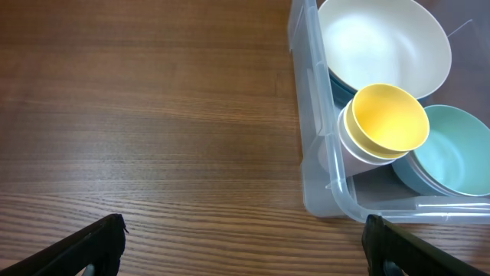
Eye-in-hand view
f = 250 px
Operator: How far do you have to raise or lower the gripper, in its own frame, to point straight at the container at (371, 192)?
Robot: For the arm to point straight at the container at (371, 192), its up/down shift in the gripper frame is 14.3 centimeters down.
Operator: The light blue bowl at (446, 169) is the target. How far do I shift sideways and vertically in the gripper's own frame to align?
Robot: You'd move 27.8 centimeters to the right and 11.6 centimeters down.
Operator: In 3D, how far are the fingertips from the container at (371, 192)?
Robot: Looks like 30.2 centimeters.
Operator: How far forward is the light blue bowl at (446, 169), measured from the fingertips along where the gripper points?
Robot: 21.7 centimeters along the approach axis.
